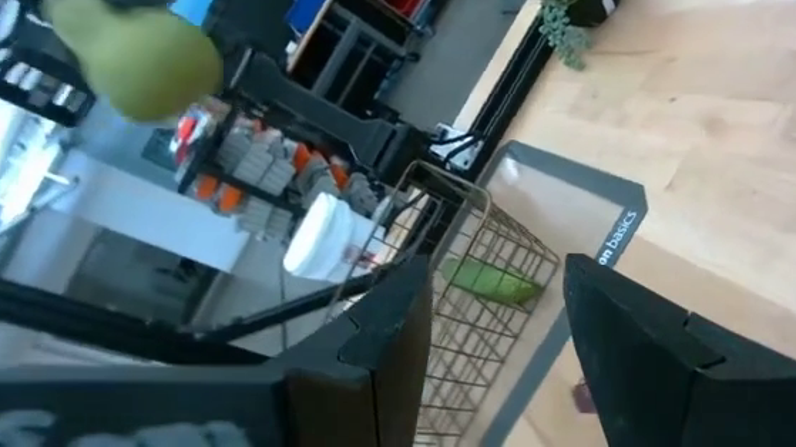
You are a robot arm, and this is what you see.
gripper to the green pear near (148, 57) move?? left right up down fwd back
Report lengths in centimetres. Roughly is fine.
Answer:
21cm to the left, 3cm up, 21cm forward
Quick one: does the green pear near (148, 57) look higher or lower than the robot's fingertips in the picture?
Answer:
higher
